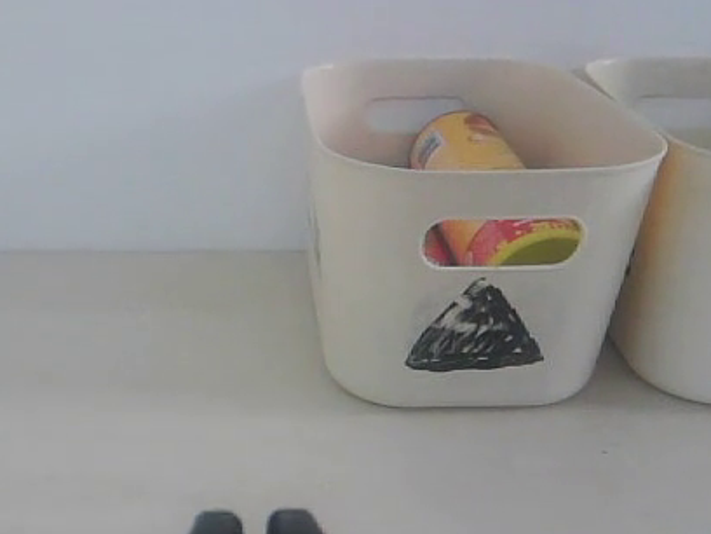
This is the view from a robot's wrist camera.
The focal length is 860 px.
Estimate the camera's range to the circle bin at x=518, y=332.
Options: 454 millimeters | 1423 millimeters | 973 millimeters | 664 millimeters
454 millimeters
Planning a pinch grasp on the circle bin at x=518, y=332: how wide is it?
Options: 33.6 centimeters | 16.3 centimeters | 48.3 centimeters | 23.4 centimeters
16.3 centimeters
